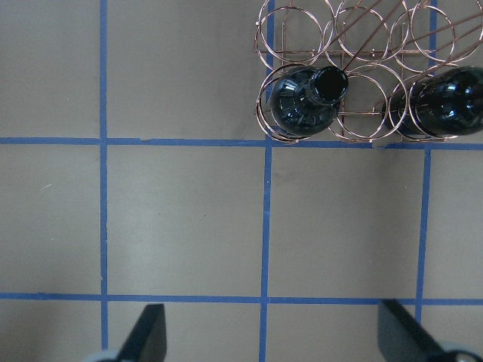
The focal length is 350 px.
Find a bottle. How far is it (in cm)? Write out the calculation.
Location: (306, 112)
Edge pixels: (309, 66), (309, 135)
Span in the image = 135 - 66 = 69 px
True span ~ 6.8 cm
Depth = focal length * true span / span in the image = 350 * 6.8 / 69 = 34.5 cm
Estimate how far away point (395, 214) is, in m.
0.527
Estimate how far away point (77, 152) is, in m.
0.518
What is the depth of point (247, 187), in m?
0.523
